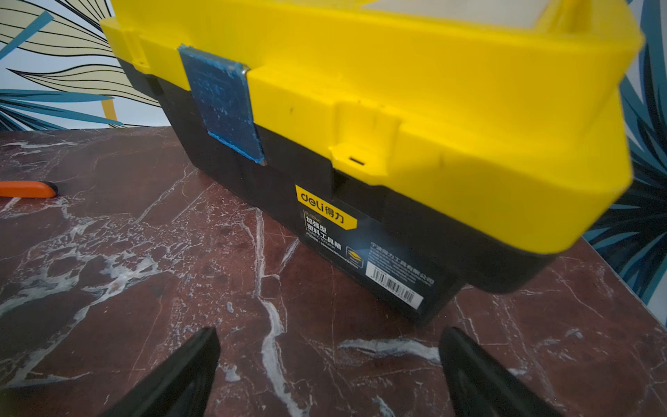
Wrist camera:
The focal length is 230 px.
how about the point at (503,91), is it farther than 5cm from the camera yes
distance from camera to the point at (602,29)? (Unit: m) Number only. 0.06
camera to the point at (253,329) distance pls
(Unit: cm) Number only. 19
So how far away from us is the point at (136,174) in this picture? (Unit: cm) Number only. 32
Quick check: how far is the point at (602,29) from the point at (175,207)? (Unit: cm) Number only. 33
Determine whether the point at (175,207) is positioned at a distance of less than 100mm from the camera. no
